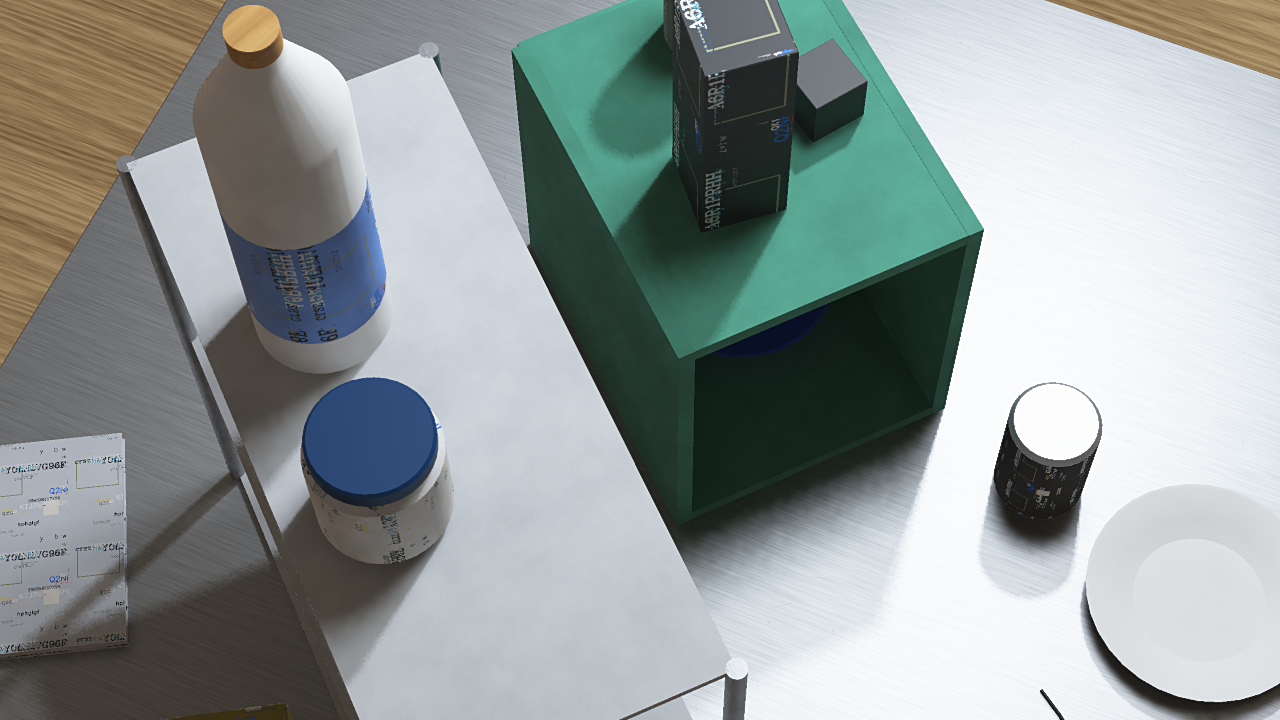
Quick one: the plate at pixel 1191,591 or the bottle at pixel 293,197, which is farther out from the camera? Answer in a sentence.
=> It's the plate.
I want to know how far the cube at pixel 828,91 is from the jar at pixel 377,470. Round it. Tell me briefly.
=> Straight line: 0.6m.
What's the range from the camera to the jar at pixel 377,470? Round it. Tell me briefly.
=> Approximately 1.4m.
Is the point at 213,36 more than 5m from where the picture was taken?
=> no
Work out how far the plate at pixel 1191,591 is from the bottle at pixel 293,197. Round it. Answer in a sentence.
=> It comes to 0.9m.
Estimate how far from the lens the cube at pixel 828,91 is. Round it. Tell me briefly.
=> 1.8m or so.
